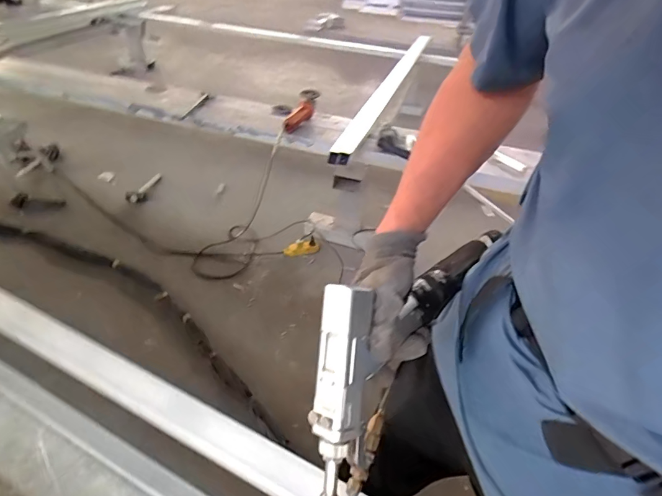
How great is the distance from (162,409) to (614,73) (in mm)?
565

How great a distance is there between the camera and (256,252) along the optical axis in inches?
72.63

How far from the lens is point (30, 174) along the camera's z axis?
2.27m

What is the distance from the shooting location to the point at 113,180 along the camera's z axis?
2.35 metres

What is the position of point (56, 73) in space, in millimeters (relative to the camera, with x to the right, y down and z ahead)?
(-1511, -961, 2159)

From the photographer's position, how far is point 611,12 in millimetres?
212

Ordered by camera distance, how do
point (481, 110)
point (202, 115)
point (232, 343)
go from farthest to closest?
point (202, 115), point (232, 343), point (481, 110)

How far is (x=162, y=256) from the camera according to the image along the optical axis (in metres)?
1.80

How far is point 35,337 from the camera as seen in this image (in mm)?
576

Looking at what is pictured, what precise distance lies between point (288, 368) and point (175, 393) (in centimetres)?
88.3

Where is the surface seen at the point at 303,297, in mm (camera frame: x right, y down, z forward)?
(-117, 199, 1657)

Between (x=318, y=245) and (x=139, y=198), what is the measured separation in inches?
38.03

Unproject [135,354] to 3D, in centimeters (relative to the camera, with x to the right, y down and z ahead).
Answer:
(-64.4, 35.2, 130.9)

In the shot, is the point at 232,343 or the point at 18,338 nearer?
the point at 18,338

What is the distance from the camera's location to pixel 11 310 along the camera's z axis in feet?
1.98

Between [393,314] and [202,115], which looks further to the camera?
[202,115]

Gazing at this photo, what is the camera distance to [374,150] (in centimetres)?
167.9

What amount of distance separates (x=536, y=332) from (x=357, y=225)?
168.7cm

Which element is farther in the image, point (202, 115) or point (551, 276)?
point (202, 115)

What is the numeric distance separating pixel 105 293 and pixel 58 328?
1064mm

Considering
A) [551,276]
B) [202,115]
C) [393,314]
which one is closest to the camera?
[551,276]

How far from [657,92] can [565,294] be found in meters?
0.13

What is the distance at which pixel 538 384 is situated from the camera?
322 millimetres
